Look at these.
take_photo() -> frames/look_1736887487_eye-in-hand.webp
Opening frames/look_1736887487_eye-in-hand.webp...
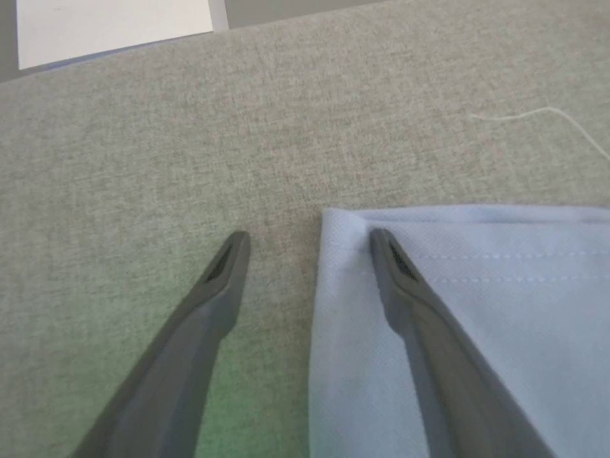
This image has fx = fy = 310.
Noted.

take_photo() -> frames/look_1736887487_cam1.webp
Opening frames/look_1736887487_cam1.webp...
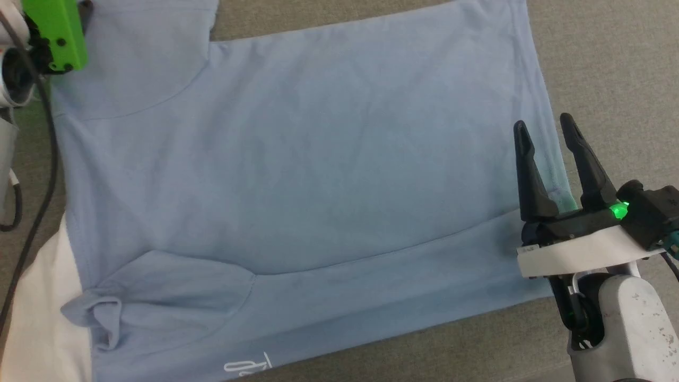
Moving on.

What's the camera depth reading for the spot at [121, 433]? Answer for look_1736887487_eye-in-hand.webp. ~5.0 cm.
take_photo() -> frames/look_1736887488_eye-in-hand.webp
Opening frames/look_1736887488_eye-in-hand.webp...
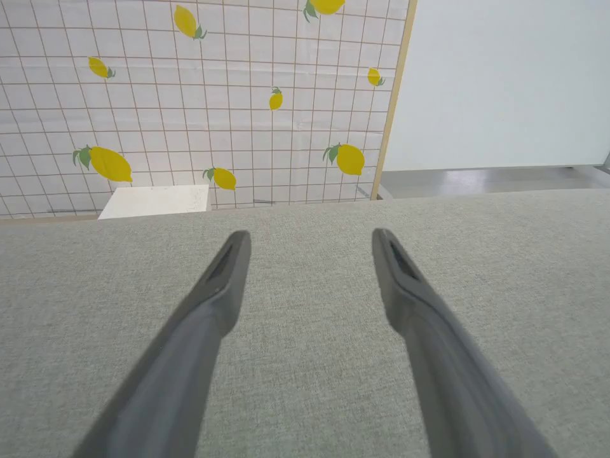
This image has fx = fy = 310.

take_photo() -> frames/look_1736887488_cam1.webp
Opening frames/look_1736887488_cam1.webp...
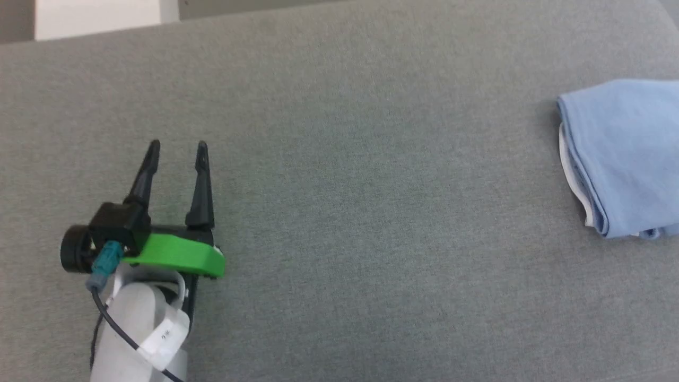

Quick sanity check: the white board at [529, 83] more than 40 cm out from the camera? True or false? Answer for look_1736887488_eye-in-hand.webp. True.
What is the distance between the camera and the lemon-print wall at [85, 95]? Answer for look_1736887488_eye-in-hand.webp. ~61.1 cm.
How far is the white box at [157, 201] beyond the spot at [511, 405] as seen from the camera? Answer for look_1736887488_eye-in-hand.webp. ~65.9 cm.
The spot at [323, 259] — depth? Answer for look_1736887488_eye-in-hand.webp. ~24.2 cm.
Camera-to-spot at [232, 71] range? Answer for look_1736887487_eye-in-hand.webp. ~11.8 cm.
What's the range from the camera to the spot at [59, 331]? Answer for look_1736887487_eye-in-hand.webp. ~9.8 cm.
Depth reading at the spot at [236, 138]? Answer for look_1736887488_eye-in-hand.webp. ~73.5 cm.
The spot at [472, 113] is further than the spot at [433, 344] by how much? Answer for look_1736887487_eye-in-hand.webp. ~4.9 cm.
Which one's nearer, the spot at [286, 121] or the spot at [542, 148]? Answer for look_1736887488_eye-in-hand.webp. The spot at [286, 121].
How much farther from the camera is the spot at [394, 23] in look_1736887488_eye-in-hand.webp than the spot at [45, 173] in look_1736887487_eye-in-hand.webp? 55.7 cm.
